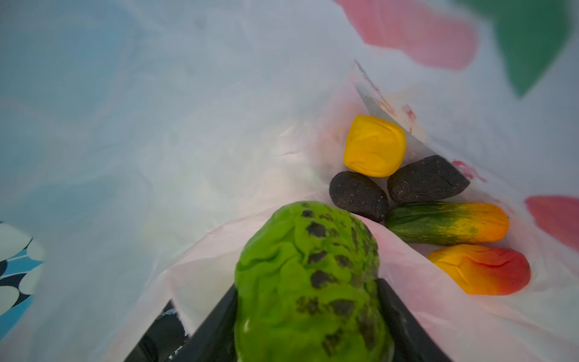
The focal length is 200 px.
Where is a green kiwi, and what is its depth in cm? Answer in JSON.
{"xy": [307, 275], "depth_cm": 7.1}
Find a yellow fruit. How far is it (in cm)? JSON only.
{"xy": [374, 145], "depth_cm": 22.9}
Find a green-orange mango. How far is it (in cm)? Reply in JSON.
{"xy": [448, 222], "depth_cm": 22.0}
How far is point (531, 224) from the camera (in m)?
0.239
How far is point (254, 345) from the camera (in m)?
0.066
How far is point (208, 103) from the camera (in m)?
0.362
